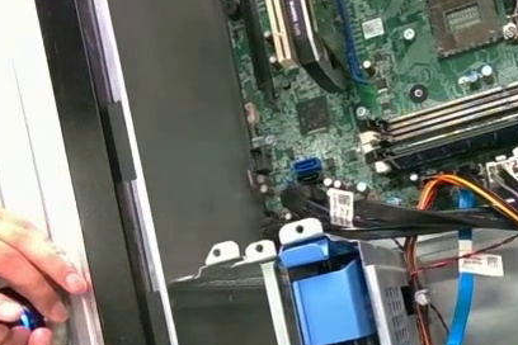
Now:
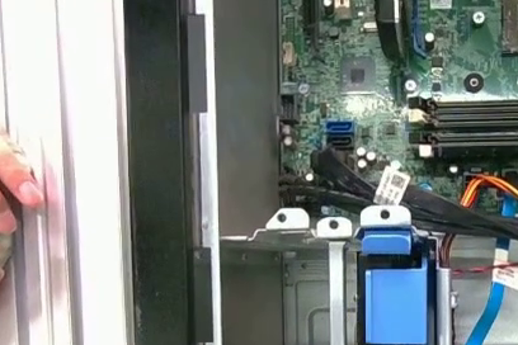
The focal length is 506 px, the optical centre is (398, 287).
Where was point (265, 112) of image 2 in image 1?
[239, 168]
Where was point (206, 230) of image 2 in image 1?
[153, 276]
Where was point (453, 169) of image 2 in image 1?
[413, 177]
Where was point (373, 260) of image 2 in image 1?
[299, 272]
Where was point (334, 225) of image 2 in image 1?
[260, 248]
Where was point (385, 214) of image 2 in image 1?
[300, 229]
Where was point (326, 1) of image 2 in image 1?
[272, 59]
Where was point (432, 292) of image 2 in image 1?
[360, 289]
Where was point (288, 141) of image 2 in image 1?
[264, 188]
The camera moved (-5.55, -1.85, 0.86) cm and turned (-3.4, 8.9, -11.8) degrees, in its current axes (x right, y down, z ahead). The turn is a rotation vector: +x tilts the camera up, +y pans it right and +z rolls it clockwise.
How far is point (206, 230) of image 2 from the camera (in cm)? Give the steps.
Same point in image 1: (153, 276)
Lens distortion: small
Without the rotation = (153, 276) rotated by (3.4, -8.9, 11.8) degrees = (57, 180)
Disparity in x = 57 - 206 = -149 px
Pixels from centre = 57 - 398 = -341 px
Depth = (focal length * move right - pixels from centre * move ahead) / disparity = (506 * (-5.55) - (-341) * 0.86) / (-149) = (-2808.3 - (-293.26)) / (-149) = -2515.04 / (-149) = 16.9 cm
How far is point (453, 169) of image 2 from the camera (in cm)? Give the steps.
Same point in image 1: (413, 177)
Lens distortion: small
Without the rotation = (413, 177) rotated by (3.4, -8.9, 11.8) degrees = (360, 142)
Disparity in x = 360 - 453 = -93 px
Pixels from centre = 360 - 398 = -38 px
Depth = (focal length * move right - pixels from centre * move ahead) / disparity = (506 * (-5.55) - (-38) * 0.86) / (-93) = (-2808.3 - (-32.68)) / (-93) = -2775.62 / (-93) = 29.8 cm
